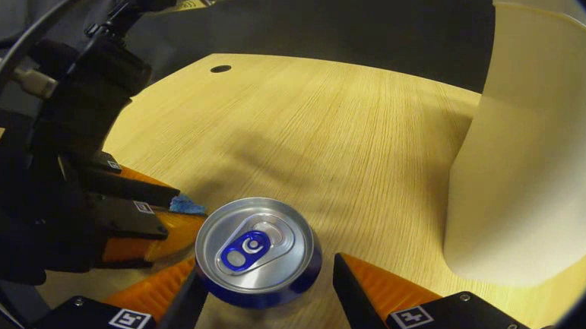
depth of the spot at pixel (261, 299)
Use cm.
10.6
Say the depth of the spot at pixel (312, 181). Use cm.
29.8
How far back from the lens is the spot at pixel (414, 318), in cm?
6.8
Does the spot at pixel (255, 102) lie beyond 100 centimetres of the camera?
Nope
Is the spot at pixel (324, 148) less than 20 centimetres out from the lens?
Nope
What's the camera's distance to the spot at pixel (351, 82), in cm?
47.3
